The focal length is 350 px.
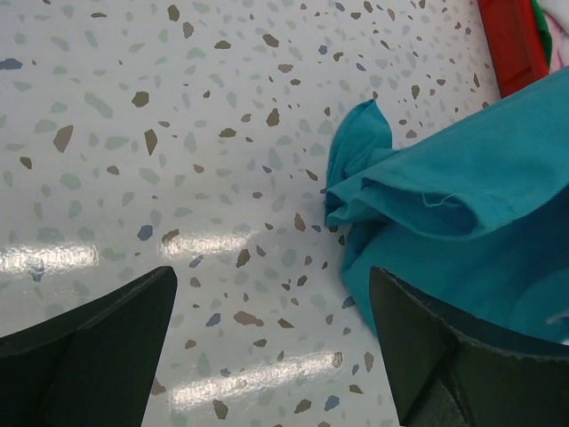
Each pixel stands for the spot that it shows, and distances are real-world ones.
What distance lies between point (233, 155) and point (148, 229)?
0.115m

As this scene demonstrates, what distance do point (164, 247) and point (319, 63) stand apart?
293 mm

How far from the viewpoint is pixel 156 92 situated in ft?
1.150

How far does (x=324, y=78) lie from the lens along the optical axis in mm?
434

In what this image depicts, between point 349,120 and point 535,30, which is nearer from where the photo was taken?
point 349,120

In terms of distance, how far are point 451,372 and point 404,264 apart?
295 mm

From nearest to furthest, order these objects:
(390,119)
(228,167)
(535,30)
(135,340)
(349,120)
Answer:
(135,340), (228,167), (349,120), (390,119), (535,30)

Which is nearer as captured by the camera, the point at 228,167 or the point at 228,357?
the point at 228,357

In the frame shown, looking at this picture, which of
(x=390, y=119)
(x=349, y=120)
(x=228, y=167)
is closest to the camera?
(x=228, y=167)

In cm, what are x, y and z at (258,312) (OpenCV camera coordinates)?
(-3.2, 9.5, 34.3)

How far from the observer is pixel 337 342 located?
368 mm

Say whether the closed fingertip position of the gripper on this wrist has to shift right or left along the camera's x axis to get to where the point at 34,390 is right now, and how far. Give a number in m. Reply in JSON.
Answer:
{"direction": "left", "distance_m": 0.040}

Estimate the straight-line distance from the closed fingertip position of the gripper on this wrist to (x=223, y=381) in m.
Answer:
0.219

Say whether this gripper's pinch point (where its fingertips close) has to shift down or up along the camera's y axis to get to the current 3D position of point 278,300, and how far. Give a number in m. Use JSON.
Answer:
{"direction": "down", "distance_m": 0.061}

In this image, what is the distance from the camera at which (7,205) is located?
11.17 inches

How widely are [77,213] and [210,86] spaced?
18.5 centimetres

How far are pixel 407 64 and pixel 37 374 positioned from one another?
542mm

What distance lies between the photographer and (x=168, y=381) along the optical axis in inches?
11.85

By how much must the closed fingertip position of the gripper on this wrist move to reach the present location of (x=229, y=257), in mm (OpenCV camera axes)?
(-52, 16, 195)

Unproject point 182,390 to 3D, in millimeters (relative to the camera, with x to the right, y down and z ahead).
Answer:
(-95, 153, 304)

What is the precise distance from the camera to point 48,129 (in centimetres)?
30.7

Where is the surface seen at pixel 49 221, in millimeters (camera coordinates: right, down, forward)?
(-206, 4, 293)

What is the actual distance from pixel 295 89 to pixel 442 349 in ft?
1.255

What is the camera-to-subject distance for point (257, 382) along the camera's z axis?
12.94 inches

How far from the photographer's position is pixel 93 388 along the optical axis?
8.5 cm

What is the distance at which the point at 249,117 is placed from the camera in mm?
383

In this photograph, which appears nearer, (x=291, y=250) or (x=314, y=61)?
(x=291, y=250)
